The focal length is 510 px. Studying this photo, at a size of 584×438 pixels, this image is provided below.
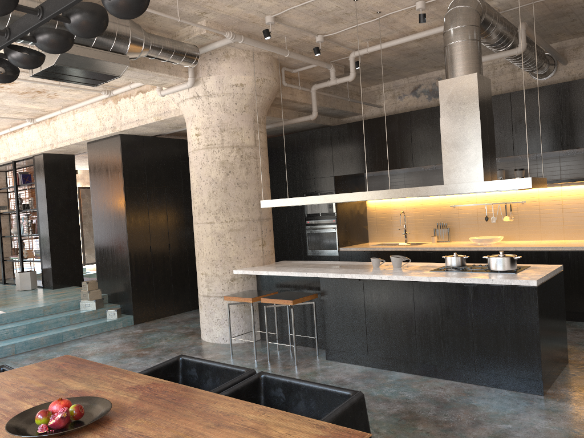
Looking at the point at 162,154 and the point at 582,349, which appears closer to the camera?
the point at 582,349

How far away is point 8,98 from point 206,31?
4.10 meters

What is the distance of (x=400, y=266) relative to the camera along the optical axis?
5419 millimetres

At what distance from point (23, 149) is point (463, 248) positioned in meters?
8.24

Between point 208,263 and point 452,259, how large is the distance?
3.06m

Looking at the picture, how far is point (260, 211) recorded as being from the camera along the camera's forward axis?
6608mm

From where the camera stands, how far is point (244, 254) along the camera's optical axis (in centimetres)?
646

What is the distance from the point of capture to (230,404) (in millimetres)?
2376

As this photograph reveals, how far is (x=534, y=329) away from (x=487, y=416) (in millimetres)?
829

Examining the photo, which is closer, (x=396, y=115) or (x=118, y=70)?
(x=118, y=70)

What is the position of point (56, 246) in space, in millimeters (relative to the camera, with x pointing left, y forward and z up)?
(4468, 9583, -524)

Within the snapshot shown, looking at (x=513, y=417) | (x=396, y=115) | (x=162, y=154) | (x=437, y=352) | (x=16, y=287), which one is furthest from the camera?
(x=16, y=287)

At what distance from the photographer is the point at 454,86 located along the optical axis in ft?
15.5

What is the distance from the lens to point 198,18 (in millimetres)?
5501

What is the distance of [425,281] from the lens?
4.70 m

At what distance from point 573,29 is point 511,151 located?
182 centimetres

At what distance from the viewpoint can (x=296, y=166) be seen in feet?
29.8

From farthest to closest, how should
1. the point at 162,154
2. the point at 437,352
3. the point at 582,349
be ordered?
the point at 162,154 → the point at 582,349 → the point at 437,352

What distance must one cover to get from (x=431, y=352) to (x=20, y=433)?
11.7 feet

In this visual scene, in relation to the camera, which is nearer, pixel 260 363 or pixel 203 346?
pixel 260 363

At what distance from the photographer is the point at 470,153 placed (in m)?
4.66

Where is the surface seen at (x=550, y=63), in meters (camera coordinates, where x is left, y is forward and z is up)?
(-3.66, 7.18, 2.20)

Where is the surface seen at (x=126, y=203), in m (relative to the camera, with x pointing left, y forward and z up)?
(2.61, 7.96, 0.24)
